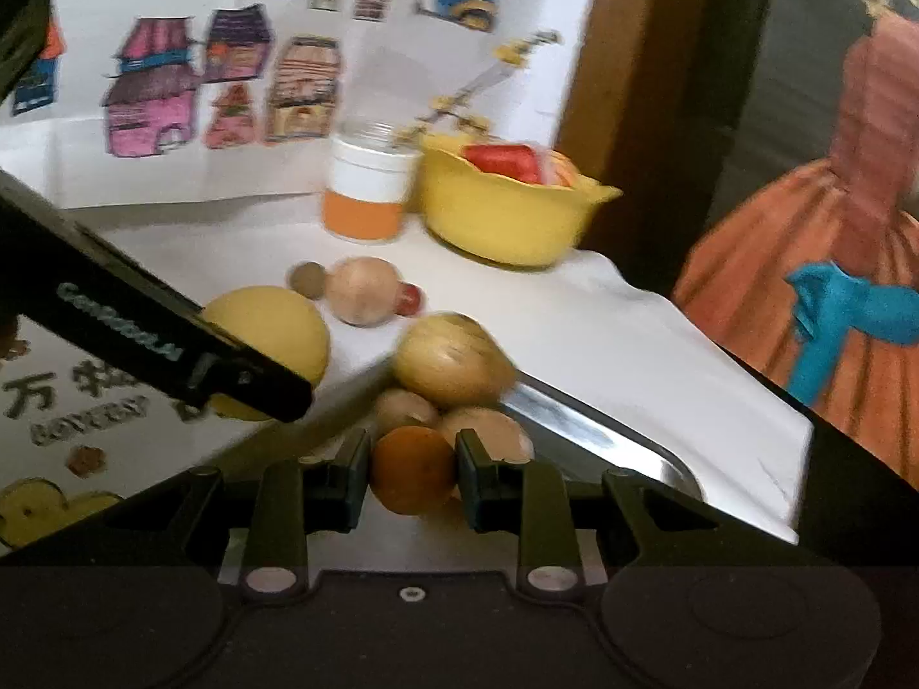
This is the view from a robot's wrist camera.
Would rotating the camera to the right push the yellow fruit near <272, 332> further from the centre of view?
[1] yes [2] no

1

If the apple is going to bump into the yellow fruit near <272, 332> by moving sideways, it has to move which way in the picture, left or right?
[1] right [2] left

2

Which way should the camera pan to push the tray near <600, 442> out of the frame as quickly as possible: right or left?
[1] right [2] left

2

